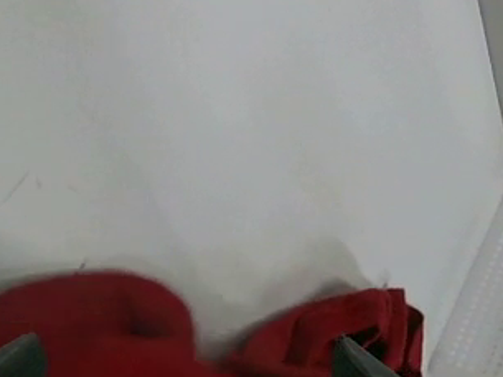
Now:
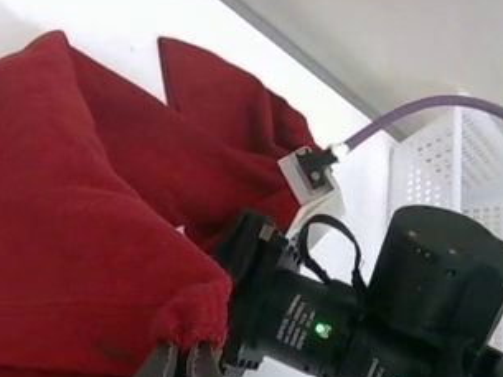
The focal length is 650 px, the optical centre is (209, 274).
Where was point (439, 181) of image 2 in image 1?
out of view
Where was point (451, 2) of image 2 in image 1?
out of view
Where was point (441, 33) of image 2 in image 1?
out of view
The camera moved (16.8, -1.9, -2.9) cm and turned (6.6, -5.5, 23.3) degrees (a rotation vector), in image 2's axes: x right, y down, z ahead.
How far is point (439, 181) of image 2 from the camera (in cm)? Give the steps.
Same point in image 1: out of view, so can't triangulate
Depth ≈ 73.3 cm
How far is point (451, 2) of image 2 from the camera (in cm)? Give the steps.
Same point in image 1: out of view, so can't triangulate
Depth ≈ 62.6 cm
